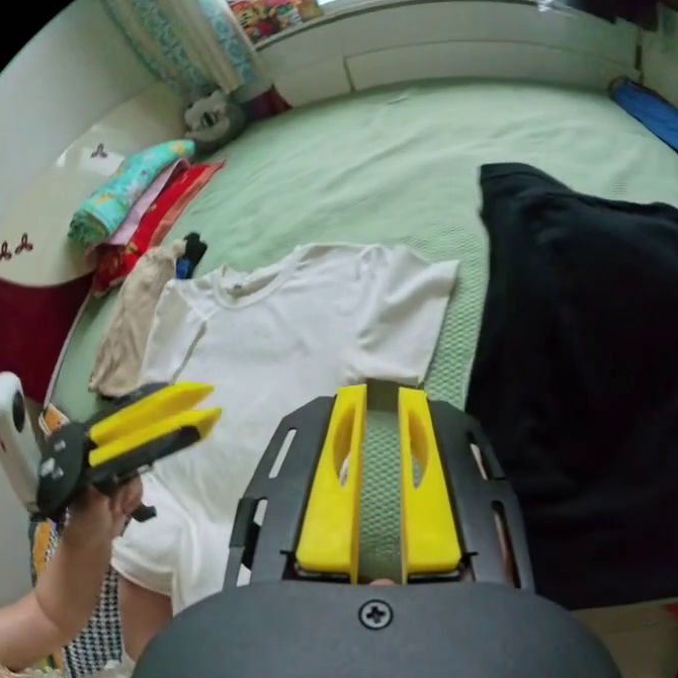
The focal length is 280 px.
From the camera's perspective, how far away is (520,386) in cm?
15.2

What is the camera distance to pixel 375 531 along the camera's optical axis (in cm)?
20.4

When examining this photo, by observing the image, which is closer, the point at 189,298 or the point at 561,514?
the point at 561,514

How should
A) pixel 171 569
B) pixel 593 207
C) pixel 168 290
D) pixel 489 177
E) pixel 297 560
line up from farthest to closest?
pixel 168 290 > pixel 171 569 > pixel 489 177 > pixel 593 207 > pixel 297 560

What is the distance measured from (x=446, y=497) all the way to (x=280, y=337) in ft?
1.072

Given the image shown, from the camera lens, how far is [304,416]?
9.7 cm

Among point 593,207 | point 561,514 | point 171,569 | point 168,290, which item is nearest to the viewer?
point 561,514

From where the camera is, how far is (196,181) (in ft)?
3.082

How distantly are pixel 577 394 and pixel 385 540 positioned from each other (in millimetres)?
193

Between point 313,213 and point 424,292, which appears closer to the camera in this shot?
point 424,292

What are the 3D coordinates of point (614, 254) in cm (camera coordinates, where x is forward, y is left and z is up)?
(12.4, -17.1, 6.7)

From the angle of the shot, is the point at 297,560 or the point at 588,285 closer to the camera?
the point at 297,560

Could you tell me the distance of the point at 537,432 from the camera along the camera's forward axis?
0.453ft

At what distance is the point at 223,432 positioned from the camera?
0.331 meters

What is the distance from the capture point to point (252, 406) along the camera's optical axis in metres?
0.333

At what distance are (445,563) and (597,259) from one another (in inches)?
7.75

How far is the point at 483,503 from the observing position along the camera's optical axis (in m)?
0.058

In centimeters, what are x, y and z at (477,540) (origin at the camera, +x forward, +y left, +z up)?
(4.9, -3.2, -4.7)

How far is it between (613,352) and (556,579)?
6.19 inches

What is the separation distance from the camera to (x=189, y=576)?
24.1 centimetres

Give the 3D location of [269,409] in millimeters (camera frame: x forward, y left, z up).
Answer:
(320, 83, -79)

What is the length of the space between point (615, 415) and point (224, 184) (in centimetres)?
106.6

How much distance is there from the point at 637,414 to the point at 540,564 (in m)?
0.121
